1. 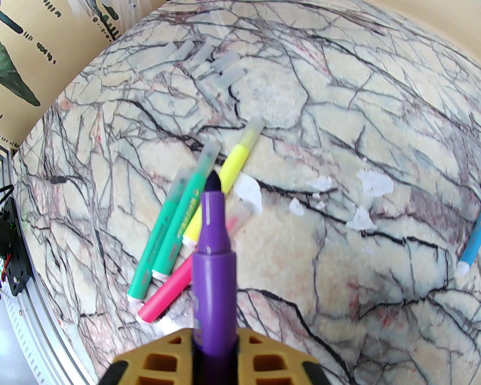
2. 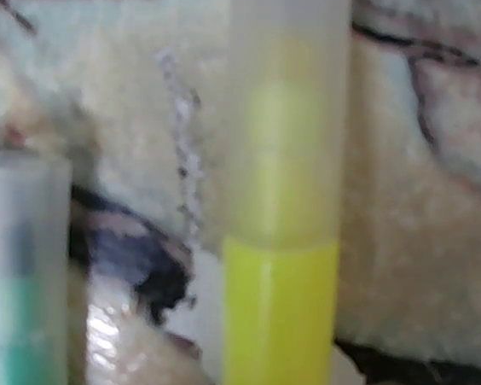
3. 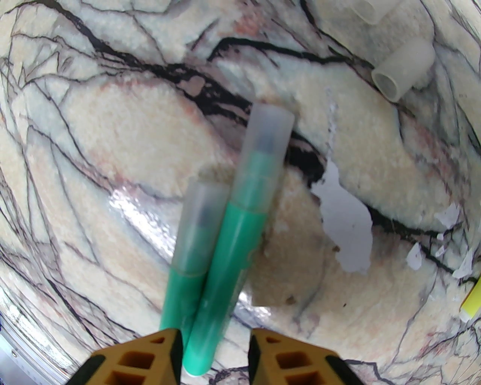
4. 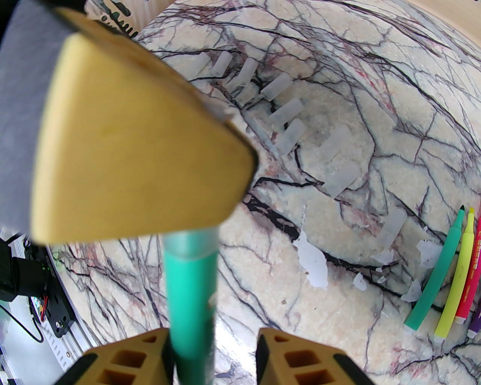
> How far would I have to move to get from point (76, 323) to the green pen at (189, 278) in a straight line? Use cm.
33.3 centimeters
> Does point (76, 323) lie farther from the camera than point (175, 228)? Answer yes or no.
yes
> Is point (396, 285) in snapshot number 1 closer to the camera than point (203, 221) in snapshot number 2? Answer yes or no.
no
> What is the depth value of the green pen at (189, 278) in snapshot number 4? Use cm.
6.0 centimeters
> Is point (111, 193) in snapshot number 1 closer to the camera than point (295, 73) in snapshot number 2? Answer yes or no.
no
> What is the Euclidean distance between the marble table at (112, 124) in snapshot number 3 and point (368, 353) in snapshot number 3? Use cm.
18.4 centimeters
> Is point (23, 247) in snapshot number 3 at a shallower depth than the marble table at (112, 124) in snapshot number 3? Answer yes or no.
no
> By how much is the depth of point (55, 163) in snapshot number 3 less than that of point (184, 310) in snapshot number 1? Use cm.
8.5 centimeters
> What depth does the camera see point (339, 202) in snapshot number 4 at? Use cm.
19.7 centimeters
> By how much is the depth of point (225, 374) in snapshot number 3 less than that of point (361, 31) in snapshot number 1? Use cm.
13.6 centimeters
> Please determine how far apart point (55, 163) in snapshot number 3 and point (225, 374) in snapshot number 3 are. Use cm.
15.0 centimeters
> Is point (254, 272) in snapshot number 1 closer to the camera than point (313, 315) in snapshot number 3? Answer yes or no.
no
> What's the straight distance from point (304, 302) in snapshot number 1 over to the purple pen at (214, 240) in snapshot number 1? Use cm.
13.2 centimeters
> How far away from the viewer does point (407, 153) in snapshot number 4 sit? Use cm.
17.9 centimeters
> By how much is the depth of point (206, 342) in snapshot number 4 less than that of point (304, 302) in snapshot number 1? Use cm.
9.0 centimeters
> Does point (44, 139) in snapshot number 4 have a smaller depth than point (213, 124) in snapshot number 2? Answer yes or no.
yes
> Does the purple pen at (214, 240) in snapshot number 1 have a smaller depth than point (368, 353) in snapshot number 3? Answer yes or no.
yes
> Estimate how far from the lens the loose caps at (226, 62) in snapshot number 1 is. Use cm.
29.7 centimeters
